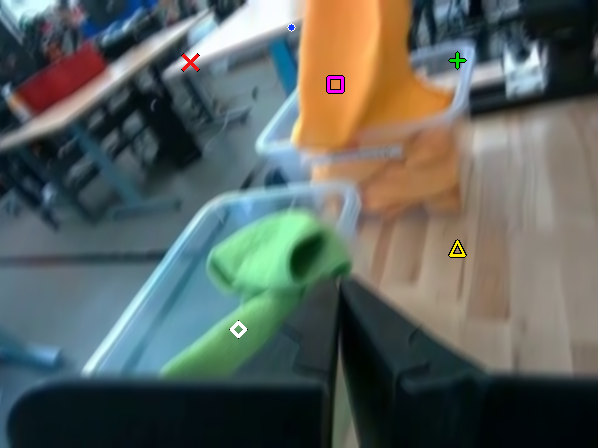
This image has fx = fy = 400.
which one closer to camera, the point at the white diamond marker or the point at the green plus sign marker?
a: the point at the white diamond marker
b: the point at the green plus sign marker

a

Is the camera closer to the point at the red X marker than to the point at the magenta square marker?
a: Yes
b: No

b

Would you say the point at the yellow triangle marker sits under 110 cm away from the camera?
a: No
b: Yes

b

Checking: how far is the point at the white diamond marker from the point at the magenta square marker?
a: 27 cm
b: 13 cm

a

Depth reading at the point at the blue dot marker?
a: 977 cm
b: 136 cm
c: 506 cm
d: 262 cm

b

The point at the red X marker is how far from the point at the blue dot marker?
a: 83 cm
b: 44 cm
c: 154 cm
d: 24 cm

b

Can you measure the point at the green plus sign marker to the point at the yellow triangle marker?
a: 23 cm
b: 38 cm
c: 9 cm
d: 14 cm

a

